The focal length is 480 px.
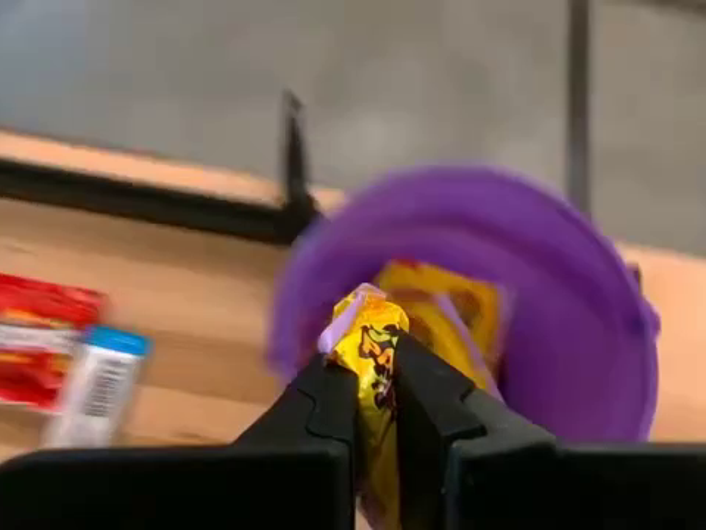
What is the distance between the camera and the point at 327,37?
1.39m

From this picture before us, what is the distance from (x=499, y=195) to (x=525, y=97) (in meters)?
1.37

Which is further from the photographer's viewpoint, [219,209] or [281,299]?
[219,209]

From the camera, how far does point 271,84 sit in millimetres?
1317

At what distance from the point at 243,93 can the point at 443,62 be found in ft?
1.95

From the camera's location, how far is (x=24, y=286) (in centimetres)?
27.2

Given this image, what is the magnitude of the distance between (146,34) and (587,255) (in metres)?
1.45

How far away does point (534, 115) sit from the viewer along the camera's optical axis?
1409 millimetres

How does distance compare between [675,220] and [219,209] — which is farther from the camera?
[675,220]

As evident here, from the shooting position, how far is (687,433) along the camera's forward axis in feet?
0.99

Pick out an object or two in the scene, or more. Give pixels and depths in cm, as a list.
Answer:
- yellow candy (368,342): 9.3 cm
- purple bowl (519,265): 24.0 cm

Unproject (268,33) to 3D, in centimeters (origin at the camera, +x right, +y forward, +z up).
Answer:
(-24.6, 136.5, 67.1)

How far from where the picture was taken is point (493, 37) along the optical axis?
147.0 cm

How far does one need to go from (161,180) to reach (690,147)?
164.2 centimetres

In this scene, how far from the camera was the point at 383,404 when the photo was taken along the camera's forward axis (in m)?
0.08

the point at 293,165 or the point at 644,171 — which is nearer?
the point at 293,165

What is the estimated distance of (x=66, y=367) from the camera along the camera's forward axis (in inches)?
10.17

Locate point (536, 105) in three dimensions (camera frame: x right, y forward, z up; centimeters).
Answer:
(53.4, 142.0, 46.8)
